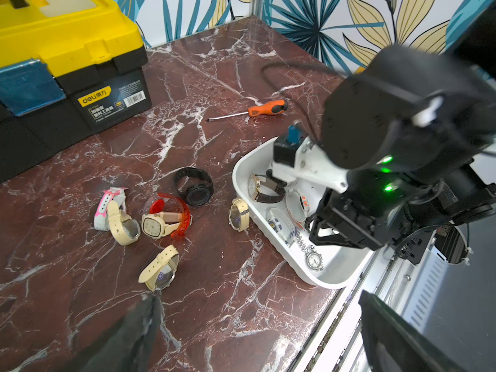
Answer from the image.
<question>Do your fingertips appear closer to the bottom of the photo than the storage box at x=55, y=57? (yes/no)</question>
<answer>yes</answer>
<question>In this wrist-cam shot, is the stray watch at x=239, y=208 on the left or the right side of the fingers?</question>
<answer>left</answer>
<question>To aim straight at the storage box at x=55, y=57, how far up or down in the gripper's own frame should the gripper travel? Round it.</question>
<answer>up 0.11 metres</answer>
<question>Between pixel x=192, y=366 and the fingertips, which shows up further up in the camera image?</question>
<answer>the fingertips</answer>
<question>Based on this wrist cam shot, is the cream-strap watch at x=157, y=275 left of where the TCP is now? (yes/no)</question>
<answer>yes</answer>
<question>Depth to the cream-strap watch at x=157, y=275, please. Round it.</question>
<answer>0.28 metres</answer>
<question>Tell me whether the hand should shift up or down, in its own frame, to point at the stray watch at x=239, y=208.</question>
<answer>down</answer>
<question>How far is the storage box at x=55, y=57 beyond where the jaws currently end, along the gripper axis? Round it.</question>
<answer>0.27 metres</answer>
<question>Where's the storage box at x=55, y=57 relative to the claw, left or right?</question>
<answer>left</answer>
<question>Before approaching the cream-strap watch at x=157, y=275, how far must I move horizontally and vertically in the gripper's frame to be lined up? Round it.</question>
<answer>left 0.14 metres, down 0.14 metres</answer>
